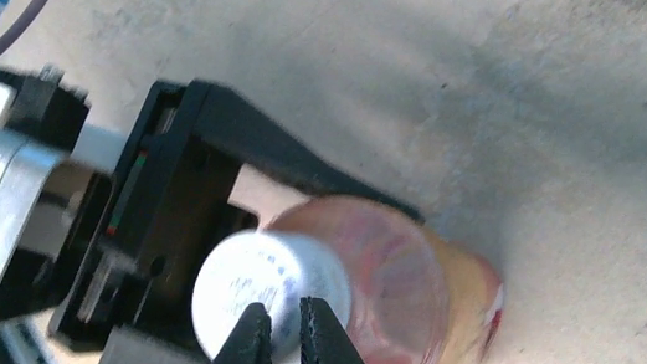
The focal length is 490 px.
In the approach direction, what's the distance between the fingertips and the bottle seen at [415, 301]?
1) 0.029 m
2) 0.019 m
1)
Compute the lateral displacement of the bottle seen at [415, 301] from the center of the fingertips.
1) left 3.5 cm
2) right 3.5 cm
2)
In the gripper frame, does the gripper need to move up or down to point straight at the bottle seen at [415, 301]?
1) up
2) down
2)
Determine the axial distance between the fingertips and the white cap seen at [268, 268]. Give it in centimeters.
1.1 cm
